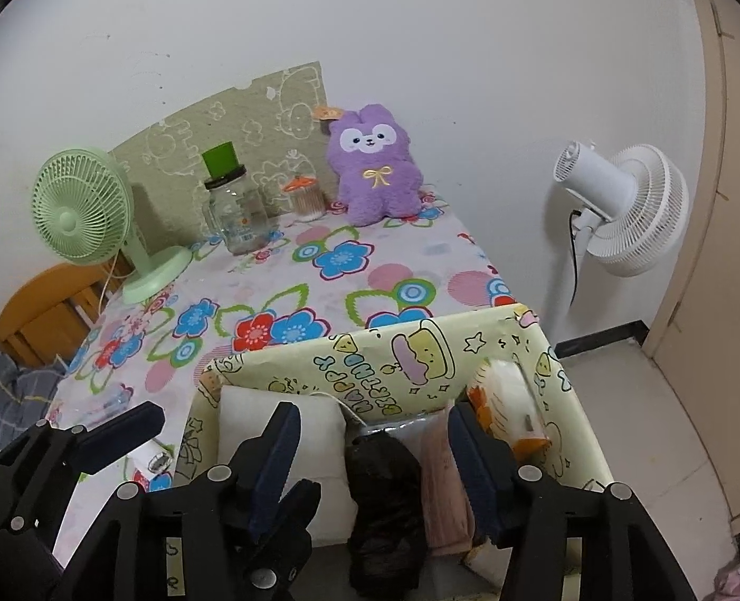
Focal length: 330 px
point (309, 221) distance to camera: 56.6 cm
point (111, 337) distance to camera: 42.4 cm
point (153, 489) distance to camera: 21.1 cm
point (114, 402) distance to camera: 27.8 cm
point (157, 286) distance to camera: 50.2 cm
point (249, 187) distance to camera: 47.8 cm
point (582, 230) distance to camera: 53.2 cm
